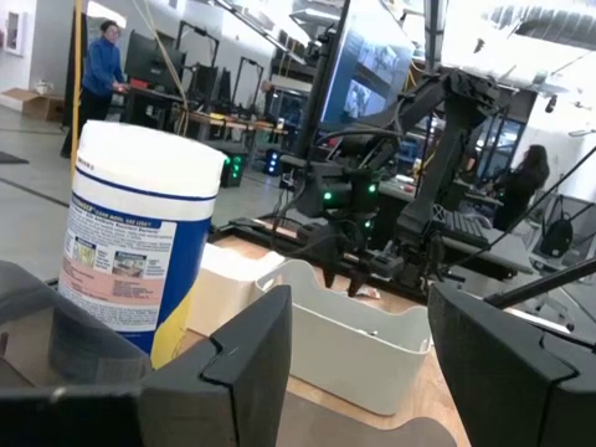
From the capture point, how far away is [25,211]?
8.805ft

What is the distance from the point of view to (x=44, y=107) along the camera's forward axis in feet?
16.577

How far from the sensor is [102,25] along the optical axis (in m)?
3.873

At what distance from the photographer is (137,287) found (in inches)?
12.37

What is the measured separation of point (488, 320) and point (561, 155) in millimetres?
5597

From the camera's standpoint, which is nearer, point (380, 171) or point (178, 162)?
point (178, 162)

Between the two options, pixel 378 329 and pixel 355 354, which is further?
pixel 378 329

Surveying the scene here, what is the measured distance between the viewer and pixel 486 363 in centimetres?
7.4

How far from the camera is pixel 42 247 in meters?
2.270

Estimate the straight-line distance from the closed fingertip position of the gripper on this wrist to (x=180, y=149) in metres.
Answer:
0.233

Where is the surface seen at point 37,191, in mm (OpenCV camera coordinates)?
(-1891, -230, 3024)

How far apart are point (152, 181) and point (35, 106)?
5.803m

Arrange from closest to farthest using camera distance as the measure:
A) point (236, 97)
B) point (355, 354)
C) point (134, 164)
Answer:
1. point (134, 164)
2. point (355, 354)
3. point (236, 97)

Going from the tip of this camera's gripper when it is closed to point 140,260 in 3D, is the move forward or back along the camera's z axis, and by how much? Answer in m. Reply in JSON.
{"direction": "forward", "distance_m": 0.200}

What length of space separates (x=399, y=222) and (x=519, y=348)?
688mm

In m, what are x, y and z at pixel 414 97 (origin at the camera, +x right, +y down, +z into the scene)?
(0.188, -0.203, 0.639)

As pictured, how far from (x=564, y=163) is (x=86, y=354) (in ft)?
18.192

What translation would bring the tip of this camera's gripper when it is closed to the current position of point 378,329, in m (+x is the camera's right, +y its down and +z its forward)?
(0.085, 0.114, 0.392)

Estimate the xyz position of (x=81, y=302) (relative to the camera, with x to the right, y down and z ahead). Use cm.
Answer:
(-16.6, 6.1, 31.6)

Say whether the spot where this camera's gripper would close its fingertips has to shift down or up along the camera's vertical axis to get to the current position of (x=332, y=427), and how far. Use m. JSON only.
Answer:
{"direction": "down", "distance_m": 0.170}

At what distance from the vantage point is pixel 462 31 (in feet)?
15.623

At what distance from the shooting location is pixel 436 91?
633 mm

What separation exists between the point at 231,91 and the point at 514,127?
3472 mm

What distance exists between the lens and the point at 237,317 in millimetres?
85

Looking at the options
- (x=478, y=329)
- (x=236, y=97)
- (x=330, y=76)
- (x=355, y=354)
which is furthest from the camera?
(x=236, y=97)

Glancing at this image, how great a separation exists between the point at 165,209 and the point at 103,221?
1.73 inches

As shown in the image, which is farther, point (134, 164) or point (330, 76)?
point (330, 76)
